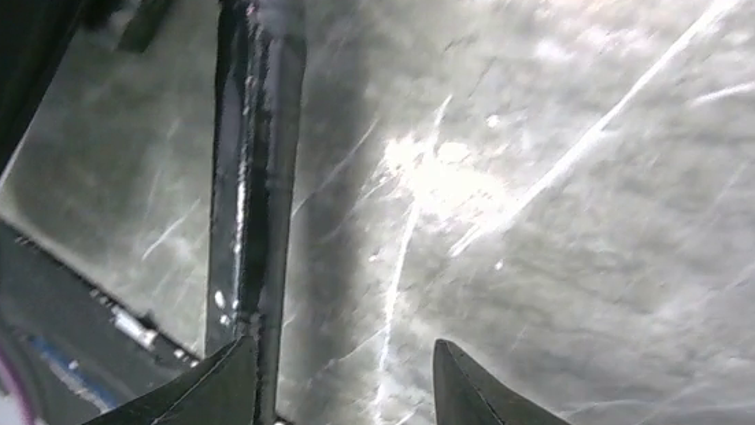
Camera-to-dark tube at (262, 47) range?
14.7 centimeters
The dark tube at (262, 47) — left of the gripper or not? (yes/no)
Yes
